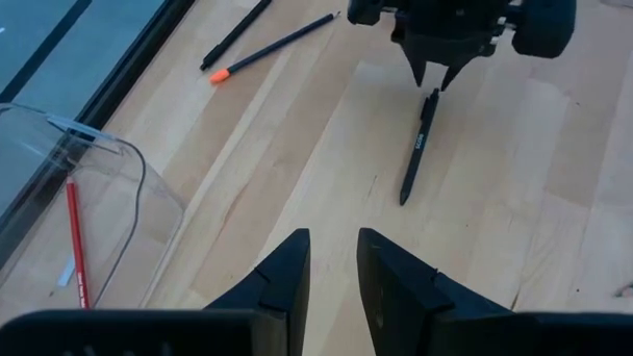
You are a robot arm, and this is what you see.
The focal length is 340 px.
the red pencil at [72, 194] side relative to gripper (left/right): left
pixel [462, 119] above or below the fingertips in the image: above
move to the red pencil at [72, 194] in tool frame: left 0.266 m, then down 0.075 m, then forward 0.249 m
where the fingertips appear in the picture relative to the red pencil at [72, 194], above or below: below
